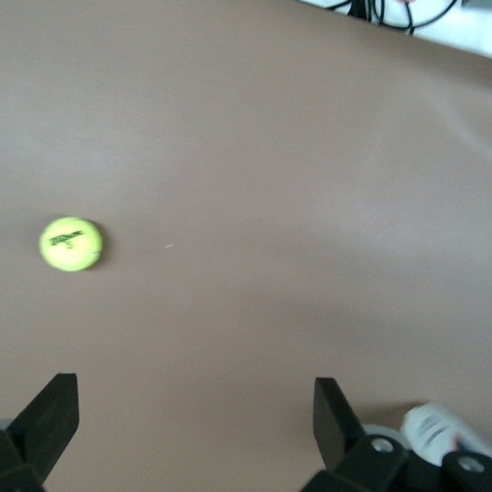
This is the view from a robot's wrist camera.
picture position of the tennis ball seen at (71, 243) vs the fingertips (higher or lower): higher
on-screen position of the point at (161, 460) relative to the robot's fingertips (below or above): below
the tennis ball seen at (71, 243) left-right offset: 0.17 m to the left
